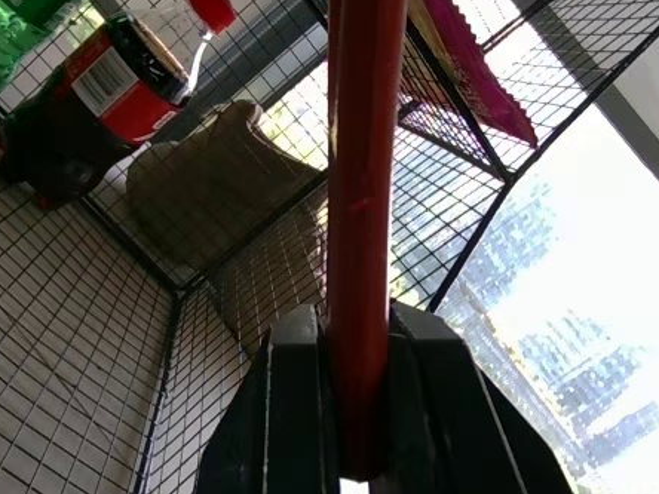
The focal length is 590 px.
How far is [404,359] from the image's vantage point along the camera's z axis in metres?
0.076

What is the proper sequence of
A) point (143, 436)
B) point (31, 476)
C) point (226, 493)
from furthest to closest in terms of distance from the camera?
point (143, 436), point (31, 476), point (226, 493)

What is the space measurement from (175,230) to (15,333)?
18.5 centimetres

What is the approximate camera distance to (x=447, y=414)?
6.7 centimetres

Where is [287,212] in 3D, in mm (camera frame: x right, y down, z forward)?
(-30, -25, 418)

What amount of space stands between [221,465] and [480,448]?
2.8cm

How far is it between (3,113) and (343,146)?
35.3 centimetres

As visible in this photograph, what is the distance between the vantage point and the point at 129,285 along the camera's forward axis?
13.96 inches

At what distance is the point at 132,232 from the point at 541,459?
14.61 inches

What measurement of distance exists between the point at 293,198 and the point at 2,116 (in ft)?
0.645

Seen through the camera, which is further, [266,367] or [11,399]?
[11,399]

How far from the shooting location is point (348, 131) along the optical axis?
2.72 inches

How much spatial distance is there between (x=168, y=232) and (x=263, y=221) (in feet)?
0.224

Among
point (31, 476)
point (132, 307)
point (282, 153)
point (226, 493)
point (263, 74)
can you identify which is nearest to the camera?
point (226, 493)

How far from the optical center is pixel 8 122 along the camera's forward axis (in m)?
0.311

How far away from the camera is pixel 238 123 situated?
0.436 metres

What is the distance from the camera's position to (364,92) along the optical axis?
0.069 metres

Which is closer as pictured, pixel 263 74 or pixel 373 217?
pixel 373 217

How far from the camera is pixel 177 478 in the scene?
255 millimetres

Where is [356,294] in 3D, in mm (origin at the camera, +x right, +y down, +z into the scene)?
(3, 6, 70)

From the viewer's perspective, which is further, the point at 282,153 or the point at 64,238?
the point at 282,153

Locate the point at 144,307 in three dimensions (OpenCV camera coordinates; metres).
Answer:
(-0.113, 0.037, 0.349)

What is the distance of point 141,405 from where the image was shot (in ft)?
0.894
